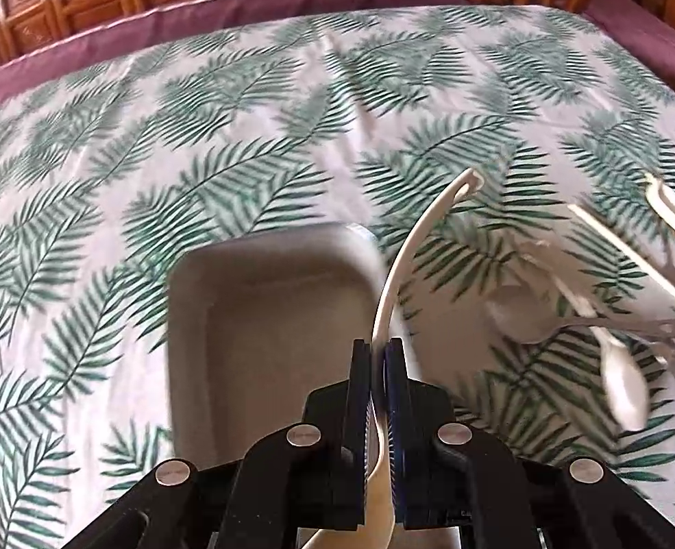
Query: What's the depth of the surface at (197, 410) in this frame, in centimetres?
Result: The surface at (197, 410) sits about 21.9 centimetres away.
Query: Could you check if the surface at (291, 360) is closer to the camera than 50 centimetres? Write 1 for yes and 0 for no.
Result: 1
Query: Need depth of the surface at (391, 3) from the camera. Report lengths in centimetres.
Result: The depth is 82.9 centimetres.
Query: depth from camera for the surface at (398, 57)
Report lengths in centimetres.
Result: The surface at (398, 57) sits about 45.9 centimetres away.
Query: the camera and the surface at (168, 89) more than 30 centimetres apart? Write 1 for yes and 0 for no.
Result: 1
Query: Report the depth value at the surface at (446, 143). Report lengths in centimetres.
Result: 36.3 centimetres from the camera.
